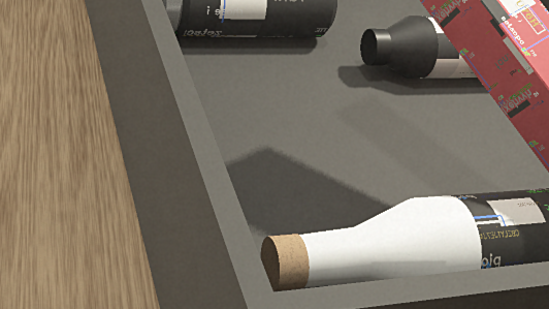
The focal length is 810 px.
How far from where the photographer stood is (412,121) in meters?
0.633

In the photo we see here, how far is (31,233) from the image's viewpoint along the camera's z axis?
1.548 feet

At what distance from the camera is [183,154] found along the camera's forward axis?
1.268ft

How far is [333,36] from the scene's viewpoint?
2.332ft

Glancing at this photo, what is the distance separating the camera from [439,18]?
0.502 meters

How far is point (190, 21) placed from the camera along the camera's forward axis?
62.7 cm

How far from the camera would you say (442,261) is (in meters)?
0.450

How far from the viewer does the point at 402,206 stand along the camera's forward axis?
472 mm
